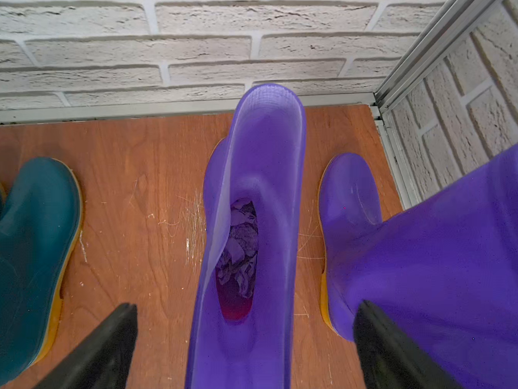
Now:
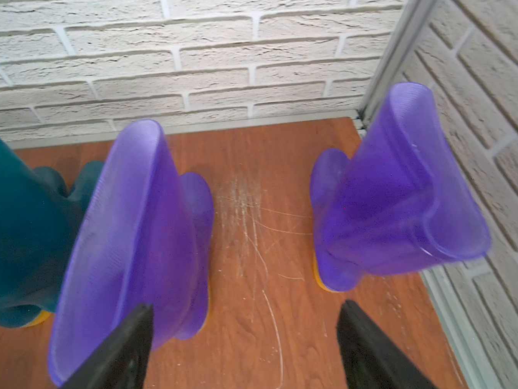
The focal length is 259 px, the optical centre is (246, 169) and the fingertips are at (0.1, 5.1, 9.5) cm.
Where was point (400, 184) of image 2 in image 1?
[517, 318]
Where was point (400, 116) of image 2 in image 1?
out of view
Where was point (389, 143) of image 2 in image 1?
[504, 240]
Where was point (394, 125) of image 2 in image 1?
out of view
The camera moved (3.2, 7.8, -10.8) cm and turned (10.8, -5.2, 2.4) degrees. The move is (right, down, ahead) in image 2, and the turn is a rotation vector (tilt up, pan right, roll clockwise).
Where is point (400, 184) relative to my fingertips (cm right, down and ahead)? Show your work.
Match in image 1: (517, 318)
Lens distortion: small
With the camera's turn undone = (517, 318) rotated by (-10.8, 5.2, -2.4) degrees = (630, 401)
Disparity in x = 630 - 400 = 230 px
Pixels from centre = 630 - 246 = 384 px
Depth = (focal length × move right - pixels from centre × move ahead) / disparity = (259 × 3.2 - 384 × (-10.8)) / 230 = (828.8 - (-4147.2)) / 230 = 4976 / 230 = 21.6 cm
Right of the camera ≈ 12.8 cm
Down from the camera ≈ 1.1 cm
Offset = (right, down, depth) - fingertips = (12.8, 1.1, 21.6) - (0.1, 5.1, 9.5) = (12.7, -4.0, 12.1) cm
If I closed now, would that point be between the fingertips? no
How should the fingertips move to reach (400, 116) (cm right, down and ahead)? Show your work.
Match in image 1: out of view, so can't triangulate
Depth ≈ 22.8 cm
Right of the camera ≈ 13.6 cm
Down from the camera ≈ -4.4 cm
Offset = (right, down, depth) - fingertips = (13.6, -4.4, 22.8) - (0.1, 5.1, 9.5) = (13.5, -9.5, 13.3) cm
If I closed now, would that point be between the fingertips? no
